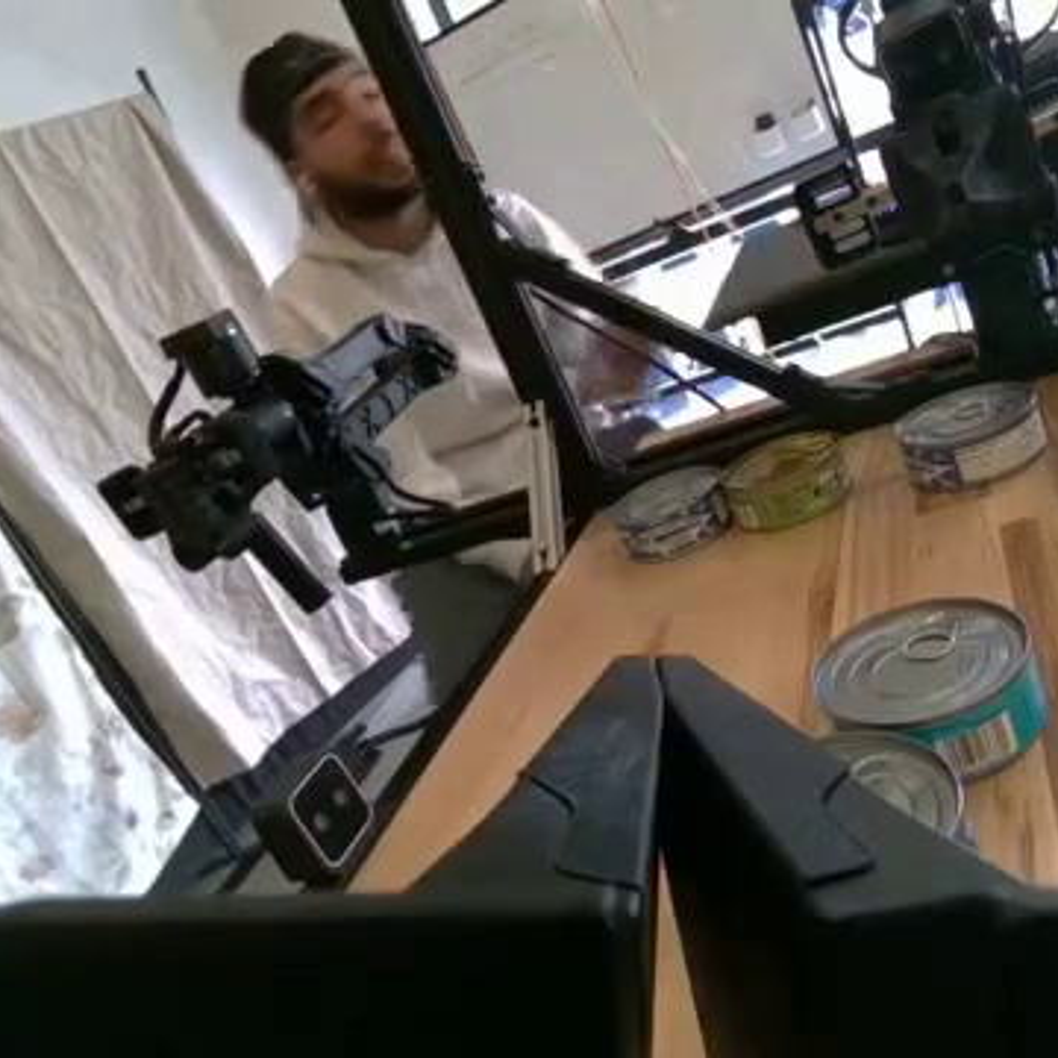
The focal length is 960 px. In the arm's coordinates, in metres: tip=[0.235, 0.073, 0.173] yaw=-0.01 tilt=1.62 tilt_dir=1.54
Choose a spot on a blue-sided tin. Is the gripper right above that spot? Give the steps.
Blue-sided tin: at (930, 671)
Where the gripper would land: below the picture
Offset right in the picture: about 0.071 m
Offset up in the picture: about 0.234 m
Picture right, in the arm's axes = (cos(yaw), sin(yaw)) = (cos(-0.01), sin(-0.01)) = (1.000, -0.010)
Picture up, in the arm's axes = (-sin(yaw), cos(yaw)) = (0.010, 1.000)
Move = offset right * picture right + offset up * picture up = 0.071 * (1.000, -0.010) + 0.234 * (0.010, 1.000) = (0.073, 0.233) m
New position = tip + move = (0.235, 0.073) + (0.073, 0.233) = (0.308, 0.306) m
Length of the move = sqrt(0.073^2 + 0.233^2) = 0.244 m
Lined up (within 0.02 m)? 0.244 >= 0.02, so no
